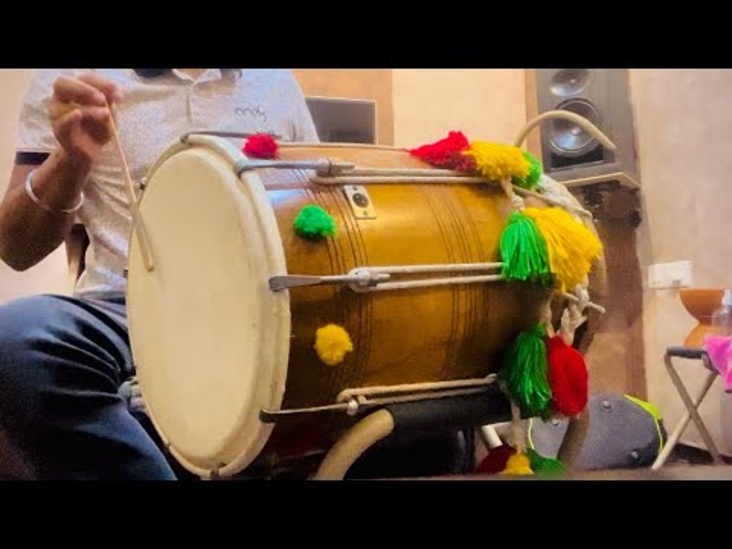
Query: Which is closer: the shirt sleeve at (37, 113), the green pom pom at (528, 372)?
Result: green pom pom
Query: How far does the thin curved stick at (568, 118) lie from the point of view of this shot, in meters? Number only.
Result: 1.381
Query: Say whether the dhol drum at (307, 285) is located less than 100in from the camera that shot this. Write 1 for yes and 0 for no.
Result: 1
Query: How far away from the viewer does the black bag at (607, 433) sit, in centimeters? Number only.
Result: 205.4
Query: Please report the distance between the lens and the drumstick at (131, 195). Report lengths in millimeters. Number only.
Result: 1273
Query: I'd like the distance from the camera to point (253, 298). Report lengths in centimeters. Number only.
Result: 113.2
